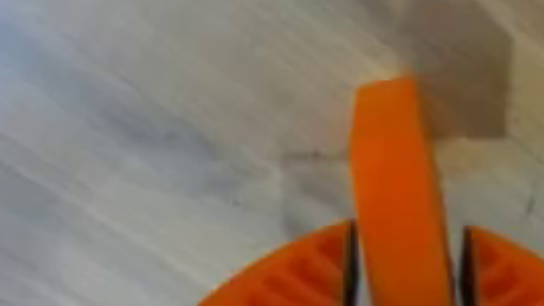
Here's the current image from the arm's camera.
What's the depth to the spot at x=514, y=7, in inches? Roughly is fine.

I'd say 9 inches.

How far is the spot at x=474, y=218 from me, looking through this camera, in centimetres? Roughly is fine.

The camera is 25 centimetres from the spot at x=474, y=218.

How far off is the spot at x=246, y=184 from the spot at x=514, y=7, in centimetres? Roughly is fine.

Estimated: 10 centimetres.

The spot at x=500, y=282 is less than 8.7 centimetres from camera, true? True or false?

false

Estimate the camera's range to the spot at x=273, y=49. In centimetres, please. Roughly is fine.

Close to 24 centimetres.

